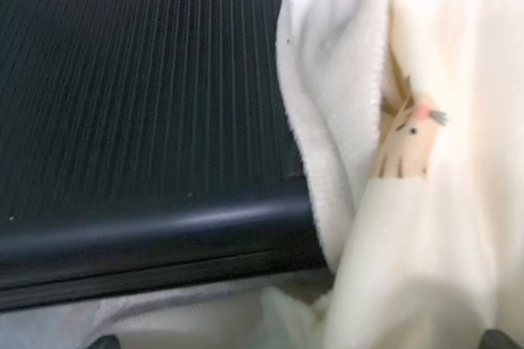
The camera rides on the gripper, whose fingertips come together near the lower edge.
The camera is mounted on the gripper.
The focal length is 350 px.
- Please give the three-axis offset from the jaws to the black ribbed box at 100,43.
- Left 4 inches; up 2 inches; forward 4 inches
